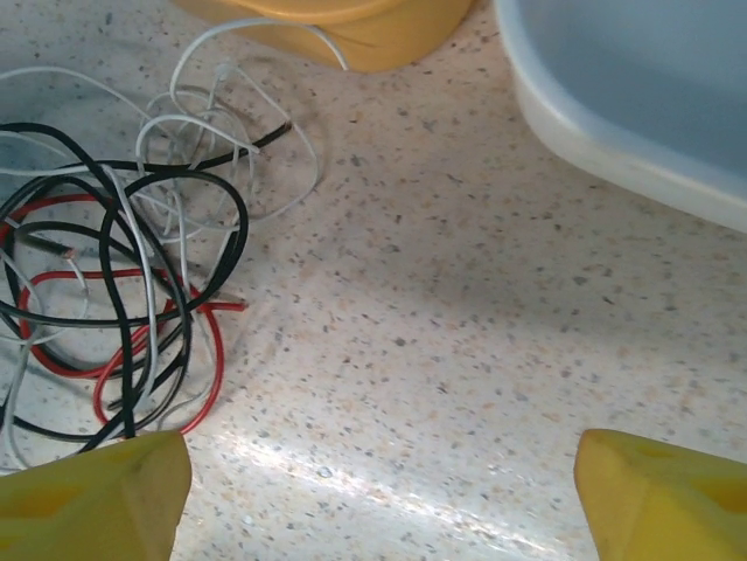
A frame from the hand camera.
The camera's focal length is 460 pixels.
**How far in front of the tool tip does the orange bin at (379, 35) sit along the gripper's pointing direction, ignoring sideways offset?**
9.0 centimeters

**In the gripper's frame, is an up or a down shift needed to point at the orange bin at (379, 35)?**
Up

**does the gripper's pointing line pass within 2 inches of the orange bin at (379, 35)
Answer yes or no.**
No

